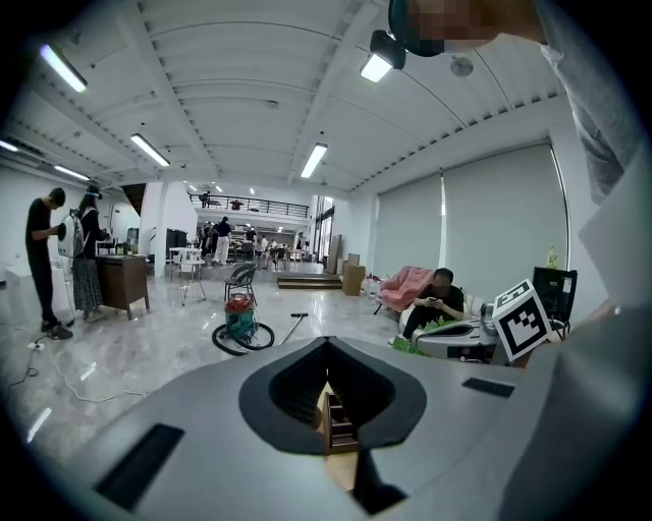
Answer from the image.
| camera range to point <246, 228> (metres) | 4.96 |
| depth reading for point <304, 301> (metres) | 2.85 |
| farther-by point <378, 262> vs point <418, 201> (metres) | 1.04 |
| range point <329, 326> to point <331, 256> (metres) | 3.20 |
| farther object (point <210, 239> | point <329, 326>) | point <210, 239> |
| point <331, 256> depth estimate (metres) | 5.00 |
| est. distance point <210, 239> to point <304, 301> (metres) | 4.11 |
